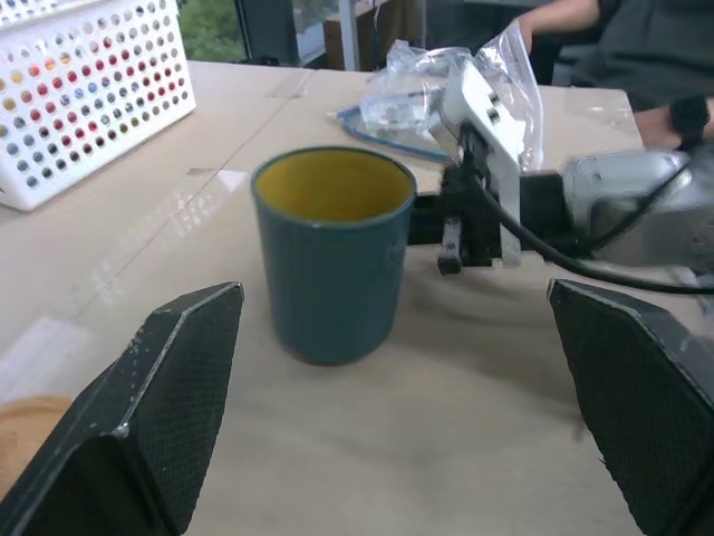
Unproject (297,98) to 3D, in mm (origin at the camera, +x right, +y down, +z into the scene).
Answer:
(-76, -217, 554)

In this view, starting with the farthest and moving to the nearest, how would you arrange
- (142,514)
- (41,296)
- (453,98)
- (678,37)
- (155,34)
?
(678,37), (155,34), (41,296), (453,98), (142,514)

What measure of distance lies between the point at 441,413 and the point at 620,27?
3.355ft

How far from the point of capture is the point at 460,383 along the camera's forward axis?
0.760ft

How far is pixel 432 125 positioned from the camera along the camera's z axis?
9.02 inches

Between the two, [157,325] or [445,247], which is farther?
[445,247]

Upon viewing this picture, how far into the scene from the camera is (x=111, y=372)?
0.063 metres

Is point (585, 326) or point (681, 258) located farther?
point (681, 258)

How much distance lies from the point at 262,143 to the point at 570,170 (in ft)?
1.068

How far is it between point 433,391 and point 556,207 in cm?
11.7

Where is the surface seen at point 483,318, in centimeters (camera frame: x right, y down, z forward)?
(7.5, 2.9, 26.2)

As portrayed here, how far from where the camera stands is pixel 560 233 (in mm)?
236

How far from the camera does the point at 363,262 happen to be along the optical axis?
0.206 meters

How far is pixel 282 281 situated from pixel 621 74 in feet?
3.207

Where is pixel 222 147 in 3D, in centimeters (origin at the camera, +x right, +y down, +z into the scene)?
(-14.2, -12.9, 46.4)

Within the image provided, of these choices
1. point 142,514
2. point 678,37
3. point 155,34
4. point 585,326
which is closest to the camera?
point 142,514

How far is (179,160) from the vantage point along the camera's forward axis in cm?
44.7

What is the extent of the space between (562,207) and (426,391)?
0.398ft

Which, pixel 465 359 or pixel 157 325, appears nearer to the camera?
pixel 157 325

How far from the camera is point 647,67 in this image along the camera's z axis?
87.8cm

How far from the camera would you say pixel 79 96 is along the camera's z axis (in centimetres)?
39.6

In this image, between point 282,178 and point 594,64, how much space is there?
3.107ft

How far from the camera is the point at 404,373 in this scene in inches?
9.36
